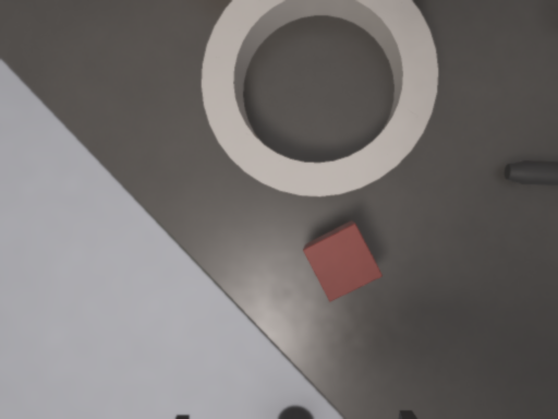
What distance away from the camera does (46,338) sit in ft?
3.514

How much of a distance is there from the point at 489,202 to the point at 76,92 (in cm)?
22.0

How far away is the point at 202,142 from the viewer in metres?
0.228

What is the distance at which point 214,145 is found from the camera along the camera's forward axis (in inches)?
8.94

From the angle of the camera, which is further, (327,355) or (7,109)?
(7,109)

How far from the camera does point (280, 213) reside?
22.4 cm

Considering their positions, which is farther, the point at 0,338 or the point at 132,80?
the point at 0,338

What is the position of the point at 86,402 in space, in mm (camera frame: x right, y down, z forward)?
(-466, 466, 1064)

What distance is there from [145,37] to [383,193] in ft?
0.483

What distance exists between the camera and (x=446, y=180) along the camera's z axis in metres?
0.216

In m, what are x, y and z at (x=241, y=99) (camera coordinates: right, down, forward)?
(-0.019, -0.054, 0.218)

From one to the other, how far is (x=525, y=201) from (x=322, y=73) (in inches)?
4.61

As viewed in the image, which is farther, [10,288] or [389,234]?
[10,288]

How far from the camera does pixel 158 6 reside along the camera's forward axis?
0.229 meters

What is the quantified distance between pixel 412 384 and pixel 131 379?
0.984m

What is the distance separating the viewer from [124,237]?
104.5 centimetres

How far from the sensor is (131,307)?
104.7cm
